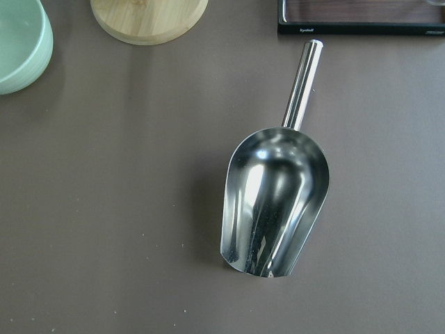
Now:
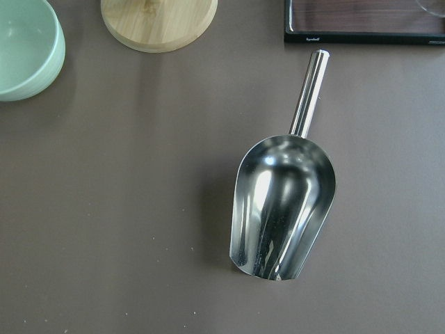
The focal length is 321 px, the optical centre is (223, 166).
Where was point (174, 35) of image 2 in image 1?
[165, 27]
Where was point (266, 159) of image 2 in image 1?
[258, 153]
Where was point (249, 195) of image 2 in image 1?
[240, 190]
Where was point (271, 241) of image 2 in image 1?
[263, 237]
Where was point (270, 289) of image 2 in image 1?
[263, 286]
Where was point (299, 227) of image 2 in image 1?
[292, 223]
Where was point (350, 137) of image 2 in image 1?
[345, 130]
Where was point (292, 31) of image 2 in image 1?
[285, 22]
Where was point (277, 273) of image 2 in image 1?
[269, 269]
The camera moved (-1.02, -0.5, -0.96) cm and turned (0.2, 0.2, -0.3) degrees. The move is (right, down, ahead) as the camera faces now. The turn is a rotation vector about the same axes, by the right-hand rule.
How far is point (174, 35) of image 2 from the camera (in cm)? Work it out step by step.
Same point in image 1: (165, 27)
Lens distortion: small
Corrected for the turn = (165, 27) rotated by (-0.2, -0.2, 0.3) degrees = (165, 28)
Disparity in x = 165 − 174 = -9 px, too small to triangulate
Depth ≈ 39.3 cm
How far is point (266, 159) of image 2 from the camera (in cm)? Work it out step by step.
Same point in image 1: (258, 153)
Lens distortion: small
Corrected for the turn = (258, 153) rotated by (-0.2, -0.2, 0.3) degrees = (257, 154)
Disparity in x = 257 − 266 = -9 px, too small to triangulate
Depth ≈ 32.9 cm
